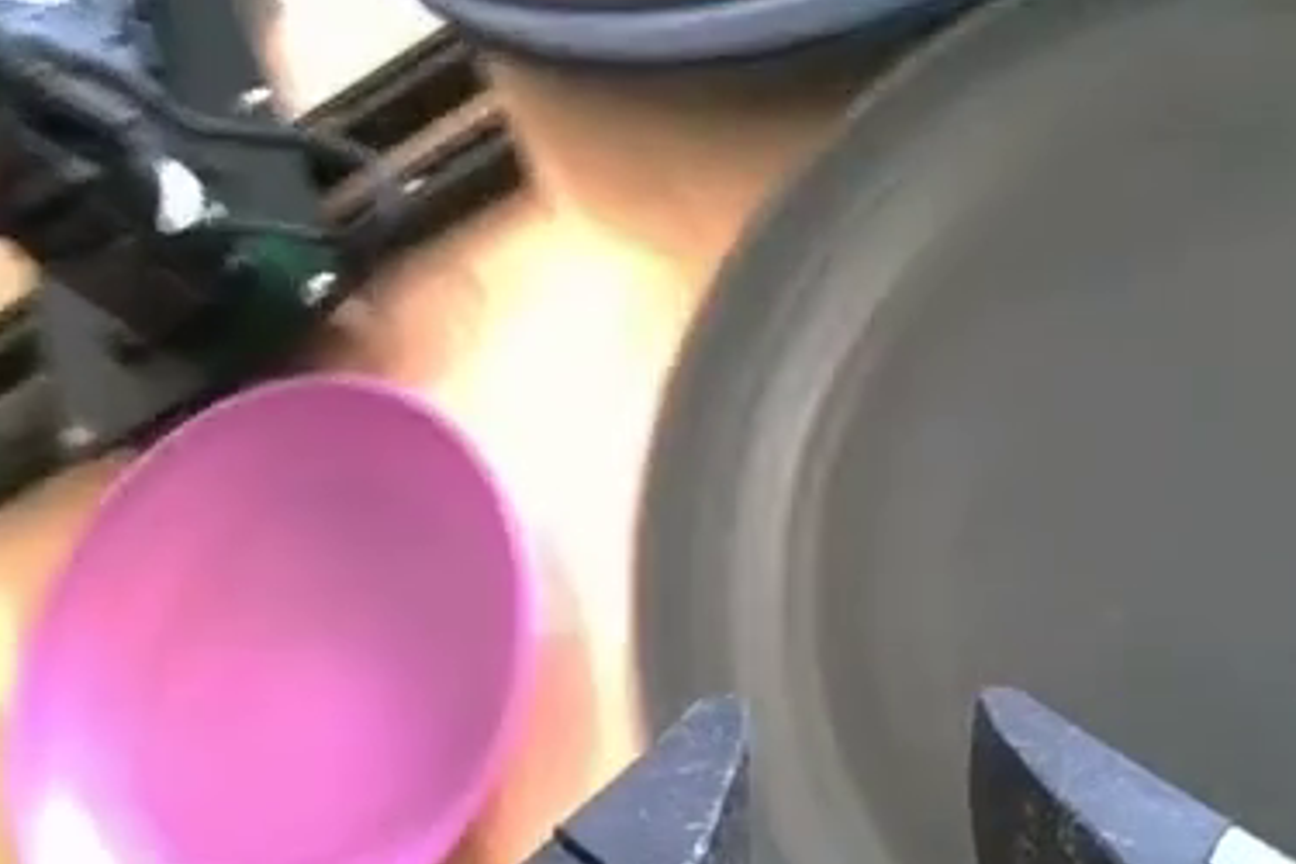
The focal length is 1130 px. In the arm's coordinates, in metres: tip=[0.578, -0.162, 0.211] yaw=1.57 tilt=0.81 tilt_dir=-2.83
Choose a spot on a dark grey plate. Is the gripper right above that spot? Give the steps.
Dark grey plate: pixel (1256, 412)
Going straight down, the gripper lands at: (940, 815)
Gap right in the image ≈ 0.048 m
Gap up in the image ≈ 0.056 m
Image right, in the arm's axes = (cos(yaw), sin(yaw)) = (cos(1.57), sin(1.57)) = (0.001, 1.000)
Image up, in the arm's axes = (-sin(yaw), cos(yaw)) = (-1.000, 0.001)
Move = gap right × image right + gap up × image up = 0.048 × (0.001, 1.000) + 0.056 × (-1.000, 0.001) = (-0.056, 0.048) m
New position = tip + move = (0.578, -0.162) + (-0.056, 0.048) = (0.522, -0.114) m
Length of the move = √((-0.056)² + 0.048²) = 0.074 m
Lined up (within 0.02 m)? 0.074 ≥ 0.02, so no
